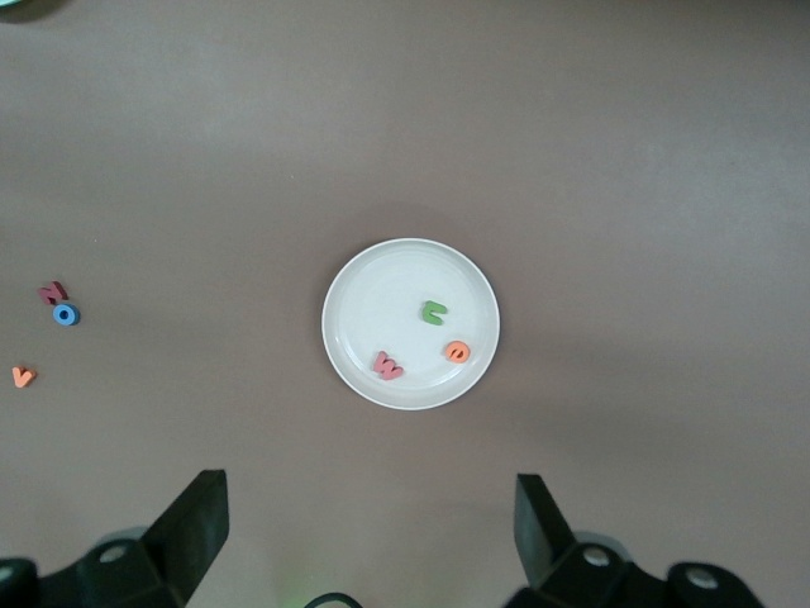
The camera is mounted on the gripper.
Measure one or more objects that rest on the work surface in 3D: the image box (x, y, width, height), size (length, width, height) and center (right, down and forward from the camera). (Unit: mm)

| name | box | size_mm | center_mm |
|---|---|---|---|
| white plate | [321, 238, 179, 172] | [196, 193, 18] | [7, 26, 562] |

